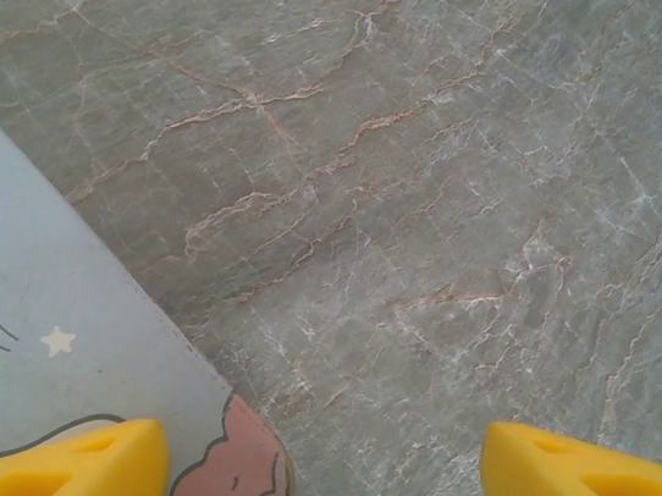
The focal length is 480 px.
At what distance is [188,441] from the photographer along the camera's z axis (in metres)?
0.094

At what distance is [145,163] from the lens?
0.601 feet

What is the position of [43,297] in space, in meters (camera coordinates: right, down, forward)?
(-0.058, 0.010, 0.094)

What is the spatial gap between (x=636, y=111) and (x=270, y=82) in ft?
0.596

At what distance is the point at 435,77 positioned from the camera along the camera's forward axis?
22.2 centimetres

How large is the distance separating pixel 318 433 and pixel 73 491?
118 millimetres

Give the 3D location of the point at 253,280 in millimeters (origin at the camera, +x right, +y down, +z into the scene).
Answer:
(-29, 12, 180)

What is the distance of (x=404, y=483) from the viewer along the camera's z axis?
6.82 inches

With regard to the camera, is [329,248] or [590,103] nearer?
[329,248]

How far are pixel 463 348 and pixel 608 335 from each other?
0.069 metres

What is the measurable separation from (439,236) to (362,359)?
61mm

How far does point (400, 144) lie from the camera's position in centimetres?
20.9

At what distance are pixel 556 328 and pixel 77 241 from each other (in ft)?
0.604

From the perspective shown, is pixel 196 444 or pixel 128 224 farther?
pixel 128 224

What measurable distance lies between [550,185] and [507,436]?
0.546ft

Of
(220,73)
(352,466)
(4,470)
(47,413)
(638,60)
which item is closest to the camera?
(4,470)

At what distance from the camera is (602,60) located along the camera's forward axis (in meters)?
0.247

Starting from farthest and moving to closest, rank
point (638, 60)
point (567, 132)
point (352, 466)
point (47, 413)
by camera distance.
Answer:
point (638, 60) → point (567, 132) → point (352, 466) → point (47, 413)

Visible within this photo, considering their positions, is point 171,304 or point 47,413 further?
point 171,304

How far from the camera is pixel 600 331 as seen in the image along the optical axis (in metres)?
0.207

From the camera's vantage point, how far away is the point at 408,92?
217mm

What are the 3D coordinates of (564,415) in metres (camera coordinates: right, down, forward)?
(0.095, 0.068, 0.194)

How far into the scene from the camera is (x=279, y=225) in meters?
0.188
